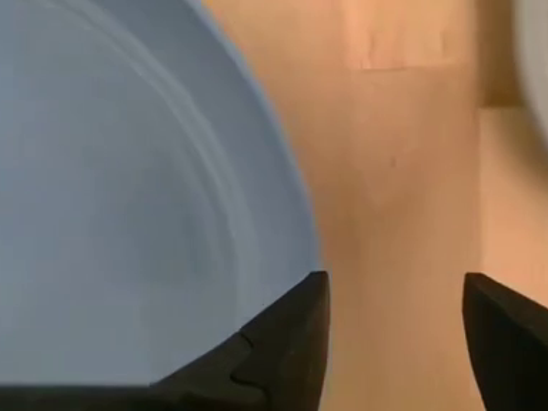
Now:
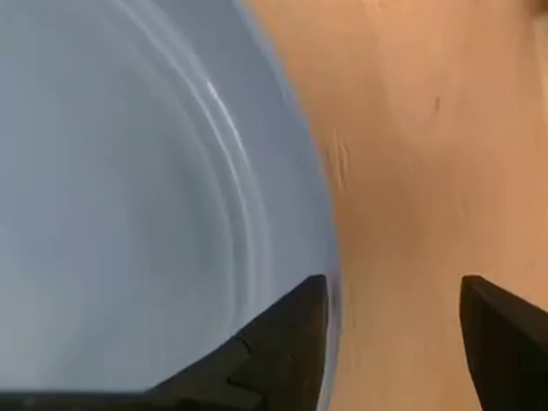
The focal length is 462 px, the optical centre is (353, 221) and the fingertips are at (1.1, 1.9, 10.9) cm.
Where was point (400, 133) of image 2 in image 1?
[360, 182]
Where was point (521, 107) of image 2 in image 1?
[460, 178]
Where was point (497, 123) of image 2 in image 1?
[439, 187]
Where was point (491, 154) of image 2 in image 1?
[431, 212]
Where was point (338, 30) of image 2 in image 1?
[323, 85]
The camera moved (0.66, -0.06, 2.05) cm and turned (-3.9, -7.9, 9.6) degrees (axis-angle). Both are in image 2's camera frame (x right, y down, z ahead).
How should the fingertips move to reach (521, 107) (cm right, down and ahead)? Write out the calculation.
In image 1: (460, 178)
Lens distortion: small
Without the rotation = (460, 178) rotated by (3.9, 7.9, -9.6) degrees = (519, 120)
Shift in y = 120 - 107 = 13 px
Pixels from centre = 120 - 221 = -101 px
Depth = (focal length × move down - pixels from centre × move ahead) / shift = (462 × (-0.06) - (-101) × 2.05) / 13 = (-27.72 - (-207.05)) / 13 = 179.33 / 13 = 13.8 cm
Right of the camera = (x - centre x) × depth / focal length = (521 - 353) × 13.8 / 462 = 5.0 cm
Down from the camera = (y - centre y) × depth / focal length = (107 - 221) × 13.8 / 462 = -3.4 cm
From the fingertips = (right, down, depth) - fingertips = (5.0, -3.4, 13.8) - (1.1, 1.9, 10.9) = (3.9, -5.3, 2.9) cm
Would closing now pinch that exact spot? no
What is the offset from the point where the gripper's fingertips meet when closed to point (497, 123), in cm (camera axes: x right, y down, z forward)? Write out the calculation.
In image 1: (439, 187)
Lens distortion: small, but the parallax is too slight for a reliable depth
Depth by eye ≈ 13.8 cm
Right of the camera = (x - centre x) × depth / focal length = (497 - 353) × 13.8 / 462 = 4.3 cm
Down from the camera = (y - centre y) × depth / focal length = (123 - 221) × 13.8 / 462 = -2.9 cm
From the fingertips = (right, down, depth) - fingertips = (4.3, -2.9, 13.8) - (1.1, 1.9, 10.9) = (3.2, -4.8, 2.9) cm
Would closing now pinch that exact spot? no
